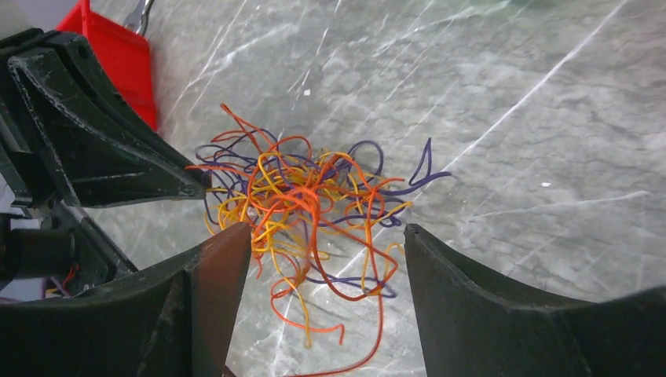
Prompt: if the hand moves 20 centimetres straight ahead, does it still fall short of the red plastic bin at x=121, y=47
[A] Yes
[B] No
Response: [A]

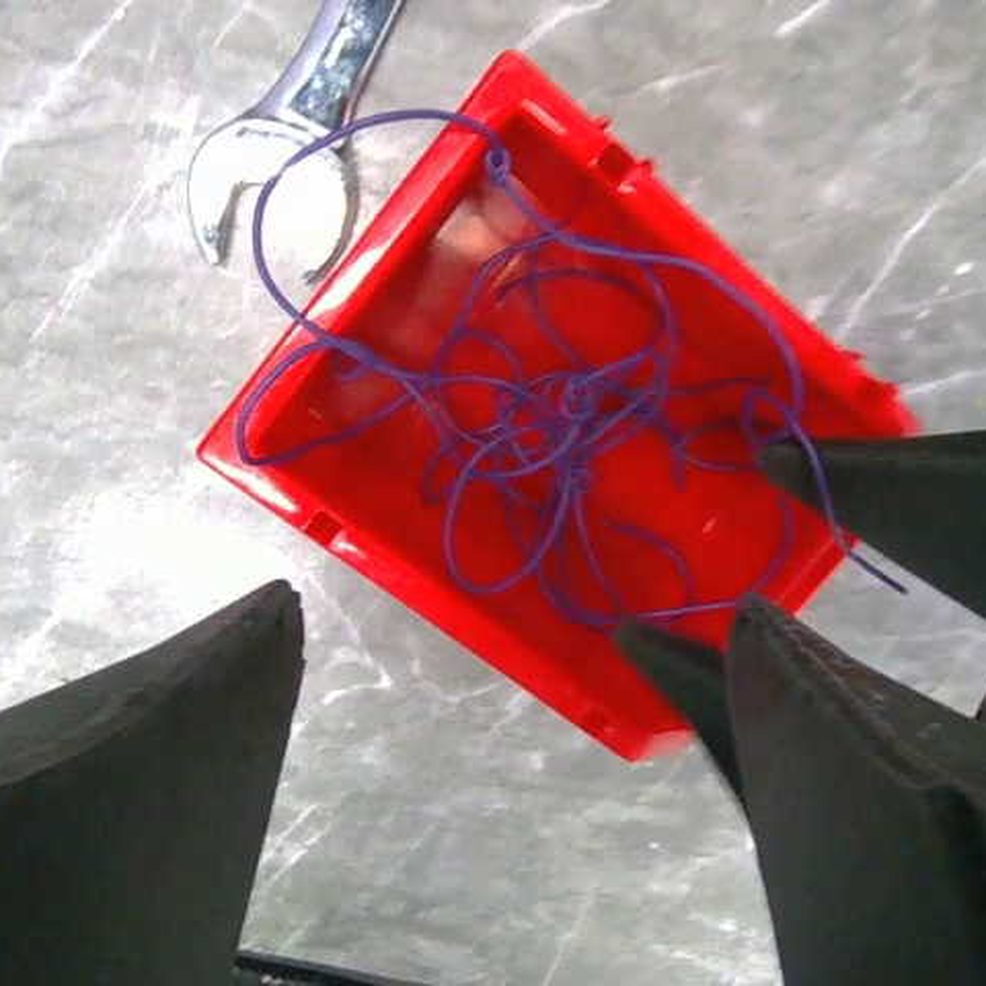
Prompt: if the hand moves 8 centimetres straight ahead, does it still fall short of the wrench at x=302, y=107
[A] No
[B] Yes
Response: [B]

